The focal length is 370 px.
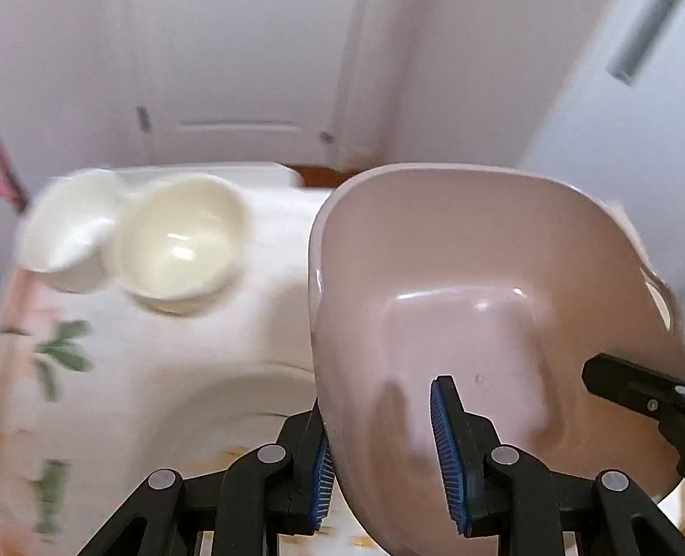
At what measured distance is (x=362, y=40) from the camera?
94.6cm

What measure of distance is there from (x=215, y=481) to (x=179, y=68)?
1.228 m

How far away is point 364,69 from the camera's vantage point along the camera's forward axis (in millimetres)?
1022

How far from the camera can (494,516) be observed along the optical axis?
0.188 ft

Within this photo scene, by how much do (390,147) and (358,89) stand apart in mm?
244

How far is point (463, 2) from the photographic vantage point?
0.632 m

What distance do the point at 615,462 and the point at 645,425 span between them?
0.021 meters

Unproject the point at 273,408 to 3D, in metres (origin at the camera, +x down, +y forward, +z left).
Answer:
(0.086, 0.234, 0.048)

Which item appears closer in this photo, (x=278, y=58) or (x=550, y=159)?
(x=550, y=159)

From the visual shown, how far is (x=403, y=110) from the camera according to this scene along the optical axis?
1.099 m

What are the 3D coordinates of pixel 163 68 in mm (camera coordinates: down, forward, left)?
(-671, 931, 585)

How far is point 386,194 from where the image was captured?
0.458 ft

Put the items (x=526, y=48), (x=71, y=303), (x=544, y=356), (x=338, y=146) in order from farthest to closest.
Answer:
(x=338, y=146), (x=526, y=48), (x=71, y=303), (x=544, y=356)

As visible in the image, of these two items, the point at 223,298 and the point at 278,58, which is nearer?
the point at 223,298

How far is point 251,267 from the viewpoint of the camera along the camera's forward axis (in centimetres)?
30.2

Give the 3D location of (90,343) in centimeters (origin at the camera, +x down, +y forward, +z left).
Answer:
(4.7, 24.1, 20.3)

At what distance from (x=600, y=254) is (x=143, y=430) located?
0.294 meters

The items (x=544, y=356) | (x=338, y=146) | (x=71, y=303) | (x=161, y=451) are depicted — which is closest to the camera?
(x=544, y=356)

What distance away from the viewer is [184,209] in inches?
11.09

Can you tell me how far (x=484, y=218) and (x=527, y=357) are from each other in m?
0.071

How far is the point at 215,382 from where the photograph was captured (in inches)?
9.42

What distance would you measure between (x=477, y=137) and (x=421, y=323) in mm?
540

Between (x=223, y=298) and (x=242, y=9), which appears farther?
(x=242, y=9)
